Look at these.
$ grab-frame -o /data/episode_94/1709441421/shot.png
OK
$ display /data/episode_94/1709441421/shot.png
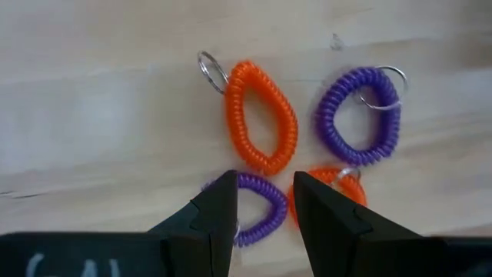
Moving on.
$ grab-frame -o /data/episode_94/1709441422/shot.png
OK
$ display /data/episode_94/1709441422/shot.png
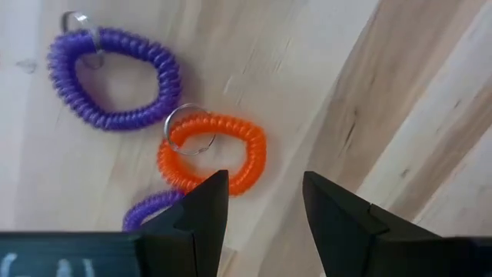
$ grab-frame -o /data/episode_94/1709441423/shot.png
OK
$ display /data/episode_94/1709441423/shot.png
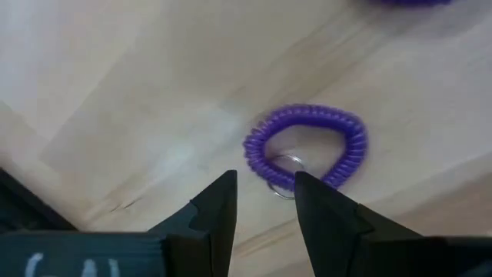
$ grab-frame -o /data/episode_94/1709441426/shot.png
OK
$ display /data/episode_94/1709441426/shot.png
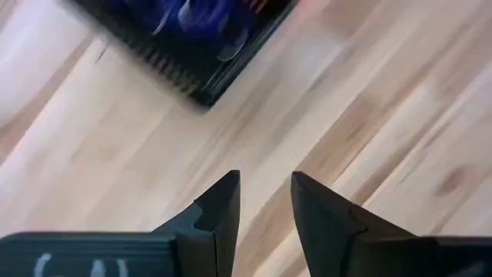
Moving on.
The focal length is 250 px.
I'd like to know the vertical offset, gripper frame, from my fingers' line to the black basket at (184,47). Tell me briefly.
Target offset 5.8 cm up.
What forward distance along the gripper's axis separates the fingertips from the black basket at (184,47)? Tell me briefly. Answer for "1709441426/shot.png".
13.4 cm.
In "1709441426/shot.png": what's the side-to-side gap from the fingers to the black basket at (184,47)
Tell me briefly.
Probably 6.6 cm to the left.
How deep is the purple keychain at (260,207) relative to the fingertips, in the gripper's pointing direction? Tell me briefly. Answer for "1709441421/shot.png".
Roughly 4.2 cm.
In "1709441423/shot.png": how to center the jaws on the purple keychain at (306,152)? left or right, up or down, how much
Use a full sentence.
Move 1.9 cm to the right and 0.8 cm up to align with the purple keychain at (306,152).
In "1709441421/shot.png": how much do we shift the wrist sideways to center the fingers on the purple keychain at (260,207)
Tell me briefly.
Probably 0.2 cm to the left.
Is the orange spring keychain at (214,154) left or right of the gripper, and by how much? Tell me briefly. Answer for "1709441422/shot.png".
2.8 cm to the left or so.
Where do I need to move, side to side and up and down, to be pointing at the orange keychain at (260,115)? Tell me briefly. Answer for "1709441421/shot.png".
Approximately 0.3 cm to the left and 2.0 cm up.
